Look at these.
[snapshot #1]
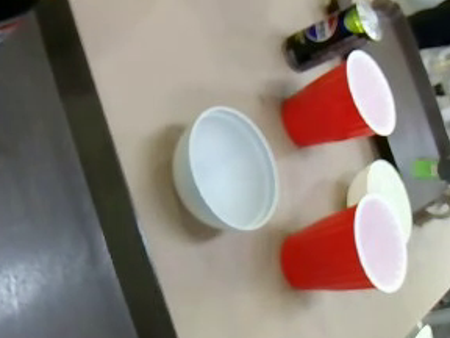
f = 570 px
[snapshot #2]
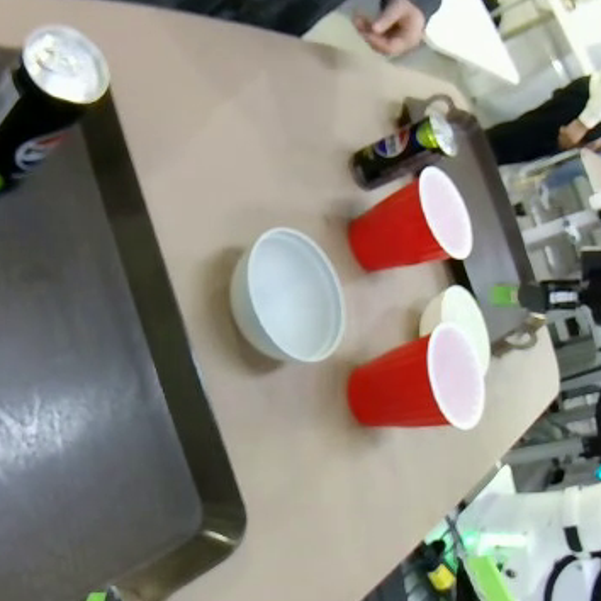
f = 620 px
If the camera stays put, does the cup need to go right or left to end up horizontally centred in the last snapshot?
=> Left
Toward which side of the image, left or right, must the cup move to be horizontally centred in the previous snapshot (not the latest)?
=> Left
